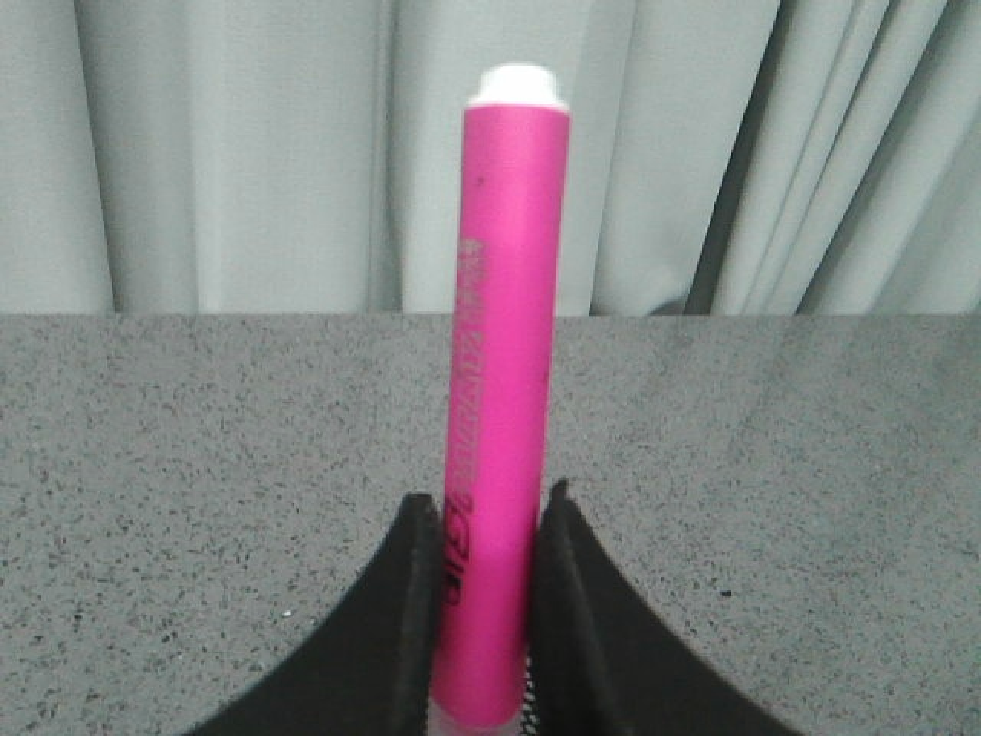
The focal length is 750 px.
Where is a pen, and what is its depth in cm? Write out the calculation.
Pixel: (515, 121)
Edge pixels: (449, 396), (547, 403)
Size in the image = √((547 - 449)² + (403 - 396)²) = 98 px
True size ≈ 1.3 cm
Depth = focal length × true size / size in the image = 750 × 1.3 / 98 = 9.9 cm
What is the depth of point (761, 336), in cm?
52.7
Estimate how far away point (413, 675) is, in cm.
6.9
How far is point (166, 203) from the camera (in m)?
0.386
